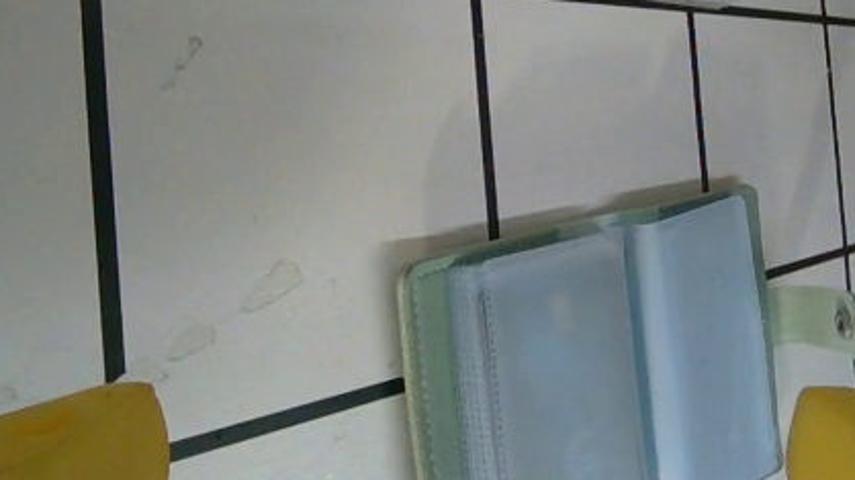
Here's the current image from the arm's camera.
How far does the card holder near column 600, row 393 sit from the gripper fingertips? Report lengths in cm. 14.1
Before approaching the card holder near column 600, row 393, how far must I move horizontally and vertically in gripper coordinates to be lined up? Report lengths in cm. right 3.6 and down 9.3
